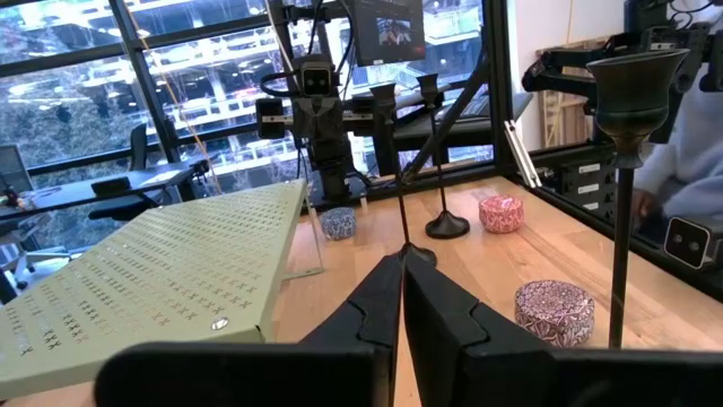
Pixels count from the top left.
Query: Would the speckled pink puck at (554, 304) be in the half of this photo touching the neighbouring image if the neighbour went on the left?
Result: no
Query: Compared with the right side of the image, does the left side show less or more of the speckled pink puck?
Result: less
